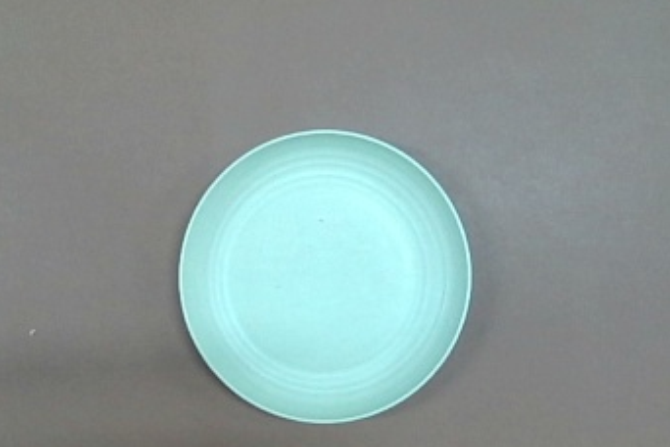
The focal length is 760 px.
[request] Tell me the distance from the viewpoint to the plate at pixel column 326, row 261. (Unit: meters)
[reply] Seen from the camera, the plate at pixel column 326, row 261 lies at a depth of 0.602 meters.
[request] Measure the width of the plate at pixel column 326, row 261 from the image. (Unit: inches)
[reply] The width of the plate at pixel column 326, row 261 is 8.9 inches.
